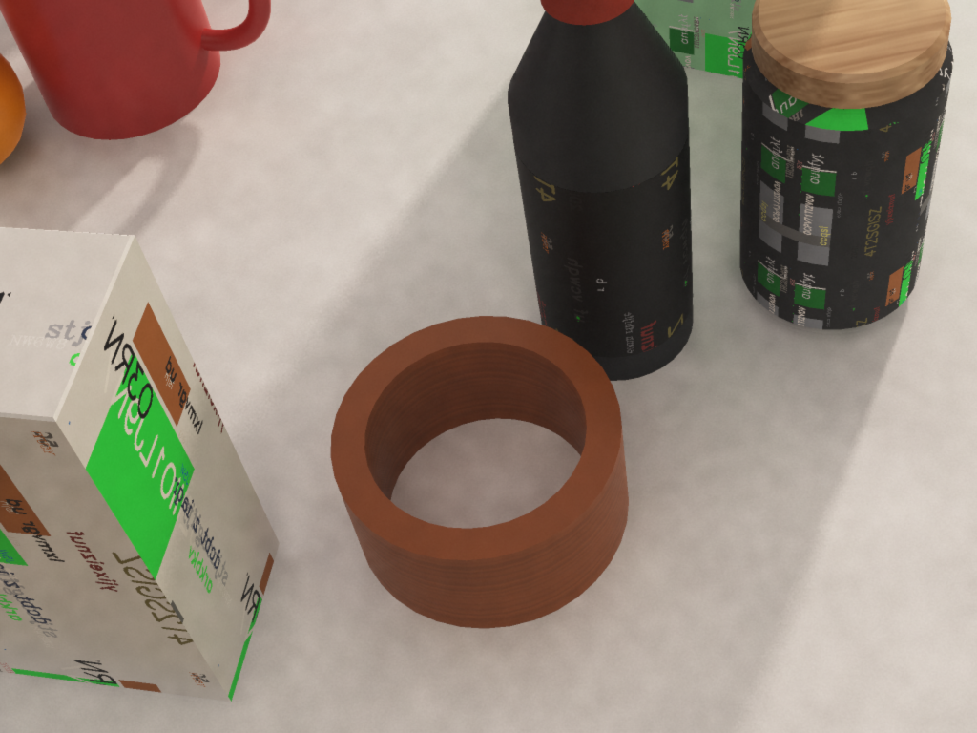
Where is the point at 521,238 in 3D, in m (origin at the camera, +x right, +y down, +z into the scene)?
(0.014, -0.053, 0.621)

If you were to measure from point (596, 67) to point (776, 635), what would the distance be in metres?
0.197

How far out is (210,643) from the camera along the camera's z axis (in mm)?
488

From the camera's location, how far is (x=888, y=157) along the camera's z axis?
0.494 meters

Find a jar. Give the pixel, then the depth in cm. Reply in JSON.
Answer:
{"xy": [840, 154], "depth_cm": 49.1}

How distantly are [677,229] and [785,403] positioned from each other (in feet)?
0.275

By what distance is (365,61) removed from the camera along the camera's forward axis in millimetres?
698

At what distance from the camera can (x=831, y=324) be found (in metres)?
0.563

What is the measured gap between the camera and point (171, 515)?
44.9cm

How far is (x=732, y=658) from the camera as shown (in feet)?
1.635

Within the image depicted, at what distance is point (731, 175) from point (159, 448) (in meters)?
0.293

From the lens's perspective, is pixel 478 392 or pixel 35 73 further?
pixel 35 73

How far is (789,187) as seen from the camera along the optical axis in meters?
0.514

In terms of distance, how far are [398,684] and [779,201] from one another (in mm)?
213

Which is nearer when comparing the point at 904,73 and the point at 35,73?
the point at 904,73

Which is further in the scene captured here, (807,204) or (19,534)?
(807,204)

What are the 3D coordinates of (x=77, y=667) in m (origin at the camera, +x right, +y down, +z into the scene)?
(-0.140, 0.103, 0.511)

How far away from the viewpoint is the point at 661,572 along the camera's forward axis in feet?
1.708
